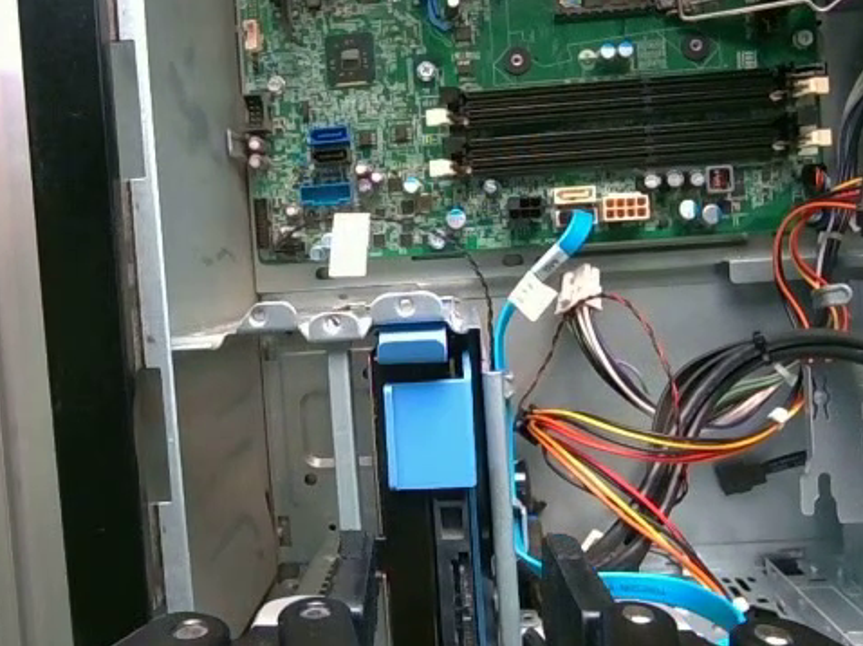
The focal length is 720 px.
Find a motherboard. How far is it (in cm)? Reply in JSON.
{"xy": [486, 53], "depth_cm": 30.6}
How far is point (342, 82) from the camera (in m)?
0.310
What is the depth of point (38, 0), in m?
0.158
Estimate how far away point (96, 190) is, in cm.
15.9
